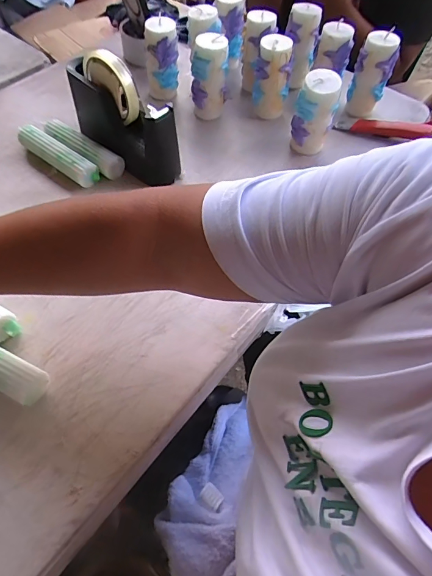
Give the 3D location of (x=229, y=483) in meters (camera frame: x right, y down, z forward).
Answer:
(0.016, 0.230, 0.458)

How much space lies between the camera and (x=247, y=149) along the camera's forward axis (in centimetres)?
59.7

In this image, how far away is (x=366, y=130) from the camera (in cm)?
60.8

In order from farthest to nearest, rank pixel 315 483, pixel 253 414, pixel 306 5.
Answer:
pixel 306 5
pixel 253 414
pixel 315 483

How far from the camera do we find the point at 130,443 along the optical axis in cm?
35.7

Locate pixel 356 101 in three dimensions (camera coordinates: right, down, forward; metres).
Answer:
(0.223, -0.297, 0.621)

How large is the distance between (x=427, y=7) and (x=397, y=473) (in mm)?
1062

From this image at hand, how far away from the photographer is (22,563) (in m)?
0.309

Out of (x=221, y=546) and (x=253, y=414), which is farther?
(x=221, y=546)

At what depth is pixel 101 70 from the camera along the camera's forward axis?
0.483 m

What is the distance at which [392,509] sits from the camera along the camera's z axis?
0.190 m

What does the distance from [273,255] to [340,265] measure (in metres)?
0.044

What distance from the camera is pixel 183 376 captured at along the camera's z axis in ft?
1.294

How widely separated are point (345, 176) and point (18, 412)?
0.350 meters

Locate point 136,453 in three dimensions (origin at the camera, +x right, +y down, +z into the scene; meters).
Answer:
(-0.072, 0.150, 0.354)

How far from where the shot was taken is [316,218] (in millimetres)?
232

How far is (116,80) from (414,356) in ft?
1.517

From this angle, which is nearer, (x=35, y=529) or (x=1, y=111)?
(x=35, y=529)

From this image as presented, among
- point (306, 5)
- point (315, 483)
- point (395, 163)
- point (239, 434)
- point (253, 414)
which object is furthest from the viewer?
point (306, 5)

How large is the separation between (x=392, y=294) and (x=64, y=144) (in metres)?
0.509

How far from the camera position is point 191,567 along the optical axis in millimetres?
400

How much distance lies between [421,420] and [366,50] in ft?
1.868

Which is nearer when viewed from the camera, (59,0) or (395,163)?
(395,163)
